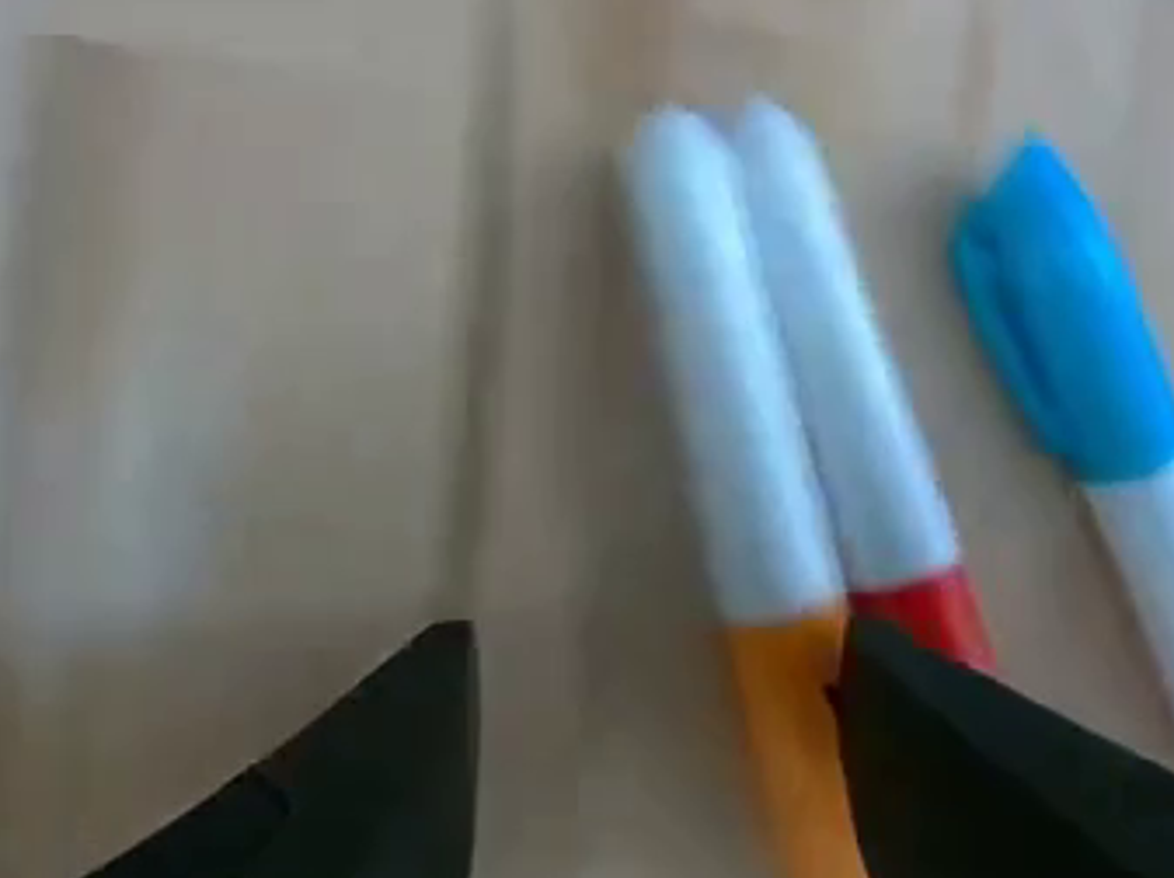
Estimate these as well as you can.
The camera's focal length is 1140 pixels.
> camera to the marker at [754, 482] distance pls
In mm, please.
114 millimeters
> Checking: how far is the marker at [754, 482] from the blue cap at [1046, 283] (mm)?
39 millimeters
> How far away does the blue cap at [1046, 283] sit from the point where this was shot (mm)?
121 millimeters
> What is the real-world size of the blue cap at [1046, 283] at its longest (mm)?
35 millimeters
